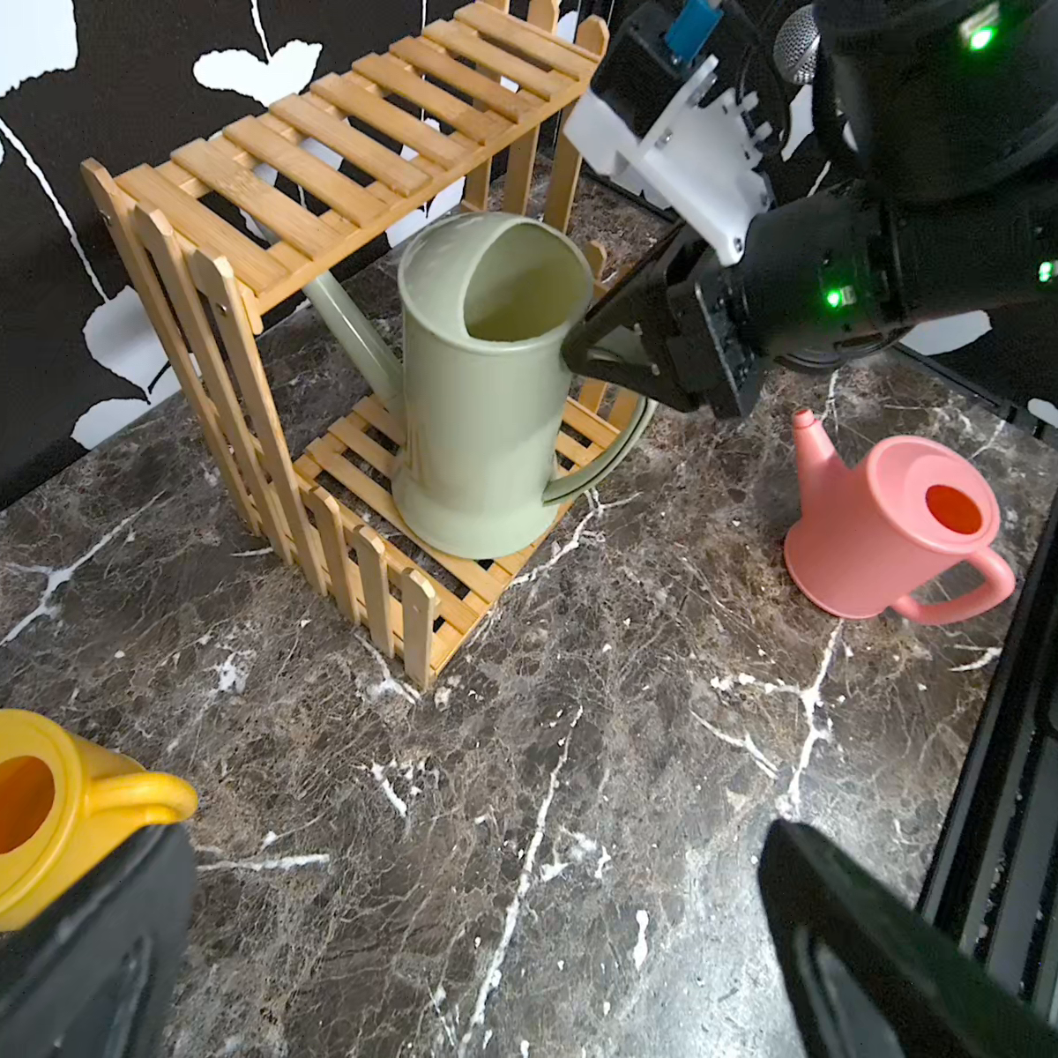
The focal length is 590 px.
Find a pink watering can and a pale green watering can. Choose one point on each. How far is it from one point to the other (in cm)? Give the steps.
Pink watering can: at (902, 516), depth ≈ 41.6 cm
Pale green watering can: at (496, 280), depth ≈ 37.5 cm
Gap across the image ≈ 31.9 cm
Depth gap = 41.6 - 37.5 = 4.1 cm
Straight-line distance = √(gap across the image² + depth gap²) = √(31.9² + 4.1²) = 32.2 cm
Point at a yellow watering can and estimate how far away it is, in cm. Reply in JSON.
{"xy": [8, 802], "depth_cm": 30.5}
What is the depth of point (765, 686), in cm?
47.1
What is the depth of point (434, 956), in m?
0.370
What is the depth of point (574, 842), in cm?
40.6
